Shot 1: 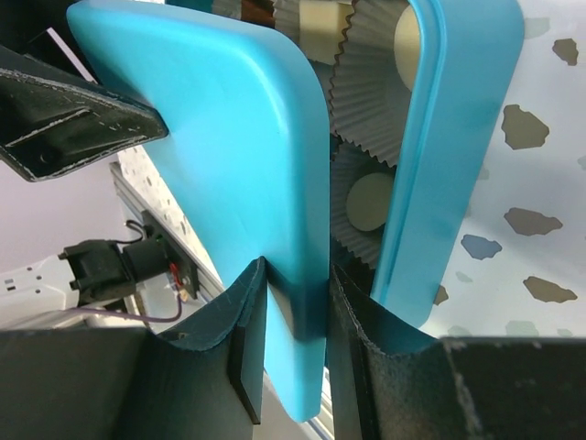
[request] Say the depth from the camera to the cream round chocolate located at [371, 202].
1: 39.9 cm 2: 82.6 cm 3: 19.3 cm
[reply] 3: 19.3 cm
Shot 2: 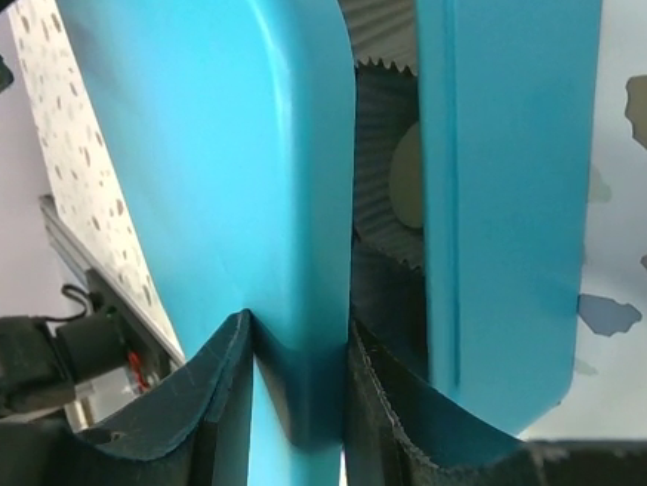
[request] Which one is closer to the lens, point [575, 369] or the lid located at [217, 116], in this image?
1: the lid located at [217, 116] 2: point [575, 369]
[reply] 1: the lid located at [217, 116]
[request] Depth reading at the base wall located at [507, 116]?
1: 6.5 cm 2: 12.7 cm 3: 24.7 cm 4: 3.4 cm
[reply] 2: 12.7 cm
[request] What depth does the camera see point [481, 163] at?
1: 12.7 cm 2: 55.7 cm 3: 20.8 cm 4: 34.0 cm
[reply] 1: 12.7 cm
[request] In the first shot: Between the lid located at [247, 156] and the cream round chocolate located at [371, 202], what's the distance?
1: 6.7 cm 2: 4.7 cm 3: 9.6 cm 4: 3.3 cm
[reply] 3: 9.6 cm
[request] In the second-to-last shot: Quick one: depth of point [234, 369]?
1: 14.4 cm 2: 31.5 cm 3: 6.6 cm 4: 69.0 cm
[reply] 3: 6.6 cm
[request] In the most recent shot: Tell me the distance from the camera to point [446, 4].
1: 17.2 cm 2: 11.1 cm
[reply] 2: 11.1 cm
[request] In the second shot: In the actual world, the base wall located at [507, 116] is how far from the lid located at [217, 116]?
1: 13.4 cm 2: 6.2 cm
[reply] 2: 6.2 cm
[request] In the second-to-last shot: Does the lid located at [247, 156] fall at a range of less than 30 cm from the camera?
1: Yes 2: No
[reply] 1: Yes
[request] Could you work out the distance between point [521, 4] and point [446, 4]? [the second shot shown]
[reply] 2.0 cm
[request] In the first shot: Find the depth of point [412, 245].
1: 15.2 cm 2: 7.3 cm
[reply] 1: 15.2 cm
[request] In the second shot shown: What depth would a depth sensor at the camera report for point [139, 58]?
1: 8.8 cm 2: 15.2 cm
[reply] 2: 15.2 cm
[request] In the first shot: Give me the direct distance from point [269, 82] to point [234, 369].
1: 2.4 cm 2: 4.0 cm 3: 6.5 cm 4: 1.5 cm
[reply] 3: 6.5 cm
